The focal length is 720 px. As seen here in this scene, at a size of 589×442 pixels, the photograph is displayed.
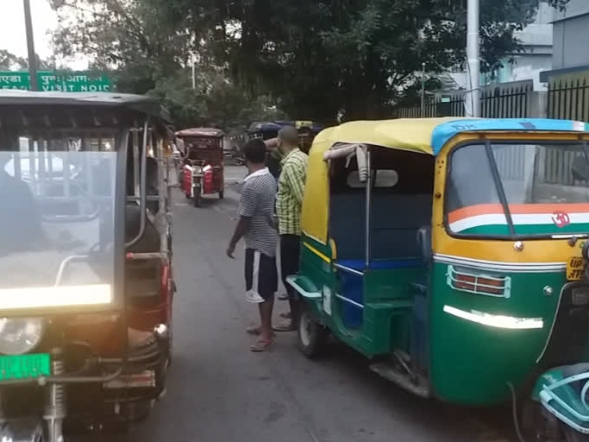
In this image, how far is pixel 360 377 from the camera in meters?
5.67

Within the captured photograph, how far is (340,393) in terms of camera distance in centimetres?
536

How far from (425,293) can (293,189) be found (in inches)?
91.1

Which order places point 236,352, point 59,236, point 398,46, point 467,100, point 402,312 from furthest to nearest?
point 398,46
point 467,100
point 236,352
point 402,312
point 59,236

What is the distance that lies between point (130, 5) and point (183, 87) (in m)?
4.84

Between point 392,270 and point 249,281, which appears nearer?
point 392,270

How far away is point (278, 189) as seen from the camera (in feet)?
21.7

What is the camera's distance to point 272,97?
15.4m

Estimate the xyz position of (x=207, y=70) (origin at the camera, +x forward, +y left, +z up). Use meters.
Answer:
(17.19, 2.07, 3.58)

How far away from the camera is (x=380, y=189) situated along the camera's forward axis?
580 cm

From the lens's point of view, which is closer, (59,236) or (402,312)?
(59,236)

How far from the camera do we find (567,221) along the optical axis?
13.1ft

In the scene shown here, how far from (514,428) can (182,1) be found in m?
9.88

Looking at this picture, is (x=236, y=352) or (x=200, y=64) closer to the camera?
(x=236, y=352)

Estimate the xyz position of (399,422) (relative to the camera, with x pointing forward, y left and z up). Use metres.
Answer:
(4.77, -0.70, -1.33)

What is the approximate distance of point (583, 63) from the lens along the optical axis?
1214cm

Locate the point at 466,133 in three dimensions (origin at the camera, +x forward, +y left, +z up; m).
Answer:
(4.07, -0.98, 0.49)

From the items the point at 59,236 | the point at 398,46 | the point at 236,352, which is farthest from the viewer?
the point at 398,46

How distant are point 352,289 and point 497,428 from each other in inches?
57.3

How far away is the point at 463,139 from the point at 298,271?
2824 mm

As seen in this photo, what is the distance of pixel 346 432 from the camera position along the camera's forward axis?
4.64m

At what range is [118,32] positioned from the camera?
31.8 meters

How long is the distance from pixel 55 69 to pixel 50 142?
28.9 meters
